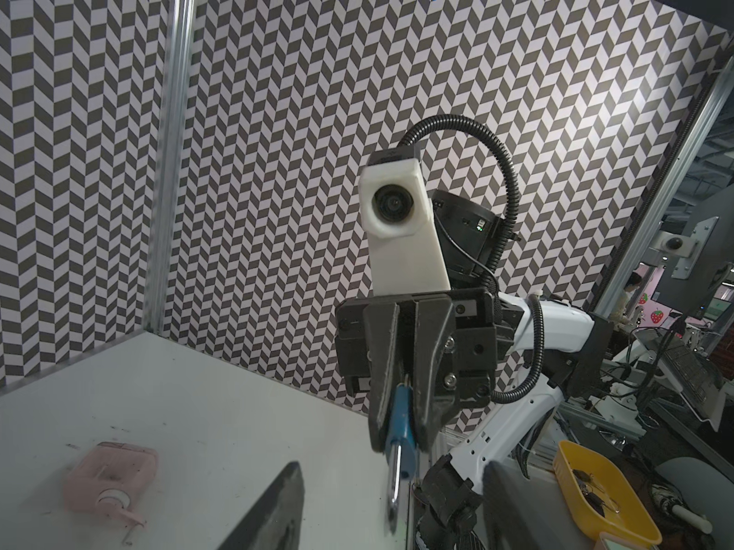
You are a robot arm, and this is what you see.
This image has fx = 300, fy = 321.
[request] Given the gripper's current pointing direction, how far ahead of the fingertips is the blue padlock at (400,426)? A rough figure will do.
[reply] 2cm
